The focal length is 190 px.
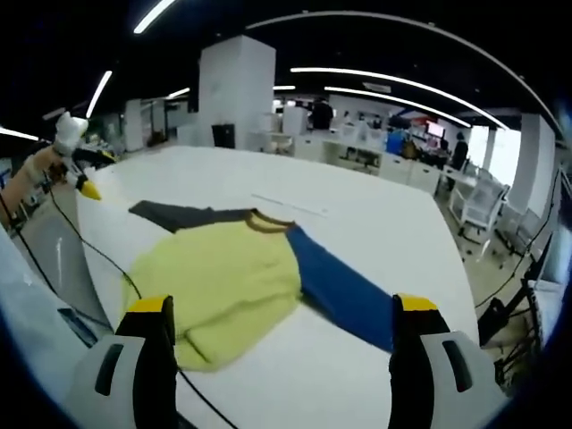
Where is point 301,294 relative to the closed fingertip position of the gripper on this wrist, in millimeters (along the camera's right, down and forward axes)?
(22, 81, 179)

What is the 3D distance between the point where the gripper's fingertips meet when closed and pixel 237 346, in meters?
0.175

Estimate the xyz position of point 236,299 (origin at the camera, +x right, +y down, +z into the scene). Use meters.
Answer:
(-0.077, 0.141, 0.288)

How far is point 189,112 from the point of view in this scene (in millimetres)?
3027

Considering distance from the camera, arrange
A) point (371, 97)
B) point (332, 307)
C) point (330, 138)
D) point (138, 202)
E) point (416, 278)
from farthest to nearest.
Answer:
point (371, 97), point (330, 138), point (138, 202), point (416, 278), point (332, 307)

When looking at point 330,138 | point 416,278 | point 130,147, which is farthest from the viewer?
point 130,147

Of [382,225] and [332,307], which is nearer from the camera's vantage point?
[332,307]

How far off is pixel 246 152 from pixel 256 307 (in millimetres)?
1201

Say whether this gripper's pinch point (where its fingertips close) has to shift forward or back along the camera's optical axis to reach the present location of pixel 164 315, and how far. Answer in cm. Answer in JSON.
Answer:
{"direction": "back", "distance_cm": 5.4}

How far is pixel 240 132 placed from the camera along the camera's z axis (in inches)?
110.71

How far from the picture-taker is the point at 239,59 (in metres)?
2.173

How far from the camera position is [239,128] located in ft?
9.094

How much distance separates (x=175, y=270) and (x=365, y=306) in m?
0.369

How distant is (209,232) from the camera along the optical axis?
0.450 meters

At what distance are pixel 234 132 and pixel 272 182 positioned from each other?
2.386m

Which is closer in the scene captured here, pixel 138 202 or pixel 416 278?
pixel 416 278

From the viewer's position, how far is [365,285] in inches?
12.85

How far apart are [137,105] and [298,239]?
6.789m

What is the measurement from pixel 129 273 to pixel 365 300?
0.484 meters

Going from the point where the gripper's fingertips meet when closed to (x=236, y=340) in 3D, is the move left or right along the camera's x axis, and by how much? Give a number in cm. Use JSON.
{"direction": "left", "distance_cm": 7.8}

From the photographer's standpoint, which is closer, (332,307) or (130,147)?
(332,307)

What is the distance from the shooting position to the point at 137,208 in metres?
0.540

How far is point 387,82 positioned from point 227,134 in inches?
193.82

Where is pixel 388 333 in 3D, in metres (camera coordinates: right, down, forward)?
(0.173, 0.193, 0.229)

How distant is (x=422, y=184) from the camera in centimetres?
181.6

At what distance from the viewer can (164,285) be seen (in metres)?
0.291

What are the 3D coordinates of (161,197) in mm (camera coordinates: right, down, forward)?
(-472, -73, 630)
